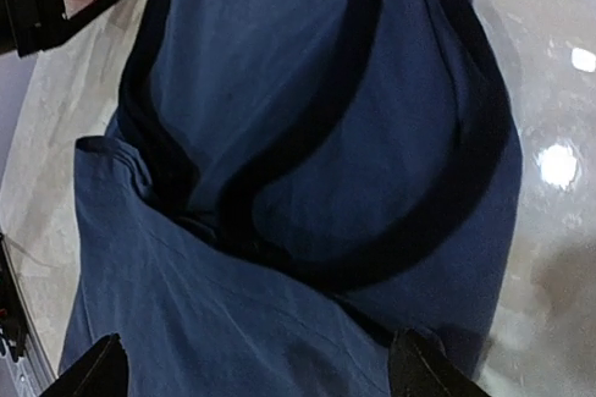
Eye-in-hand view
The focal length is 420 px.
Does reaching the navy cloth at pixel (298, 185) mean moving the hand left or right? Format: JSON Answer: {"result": "right"}
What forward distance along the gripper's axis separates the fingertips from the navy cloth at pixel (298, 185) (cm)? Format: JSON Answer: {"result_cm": 9.4}
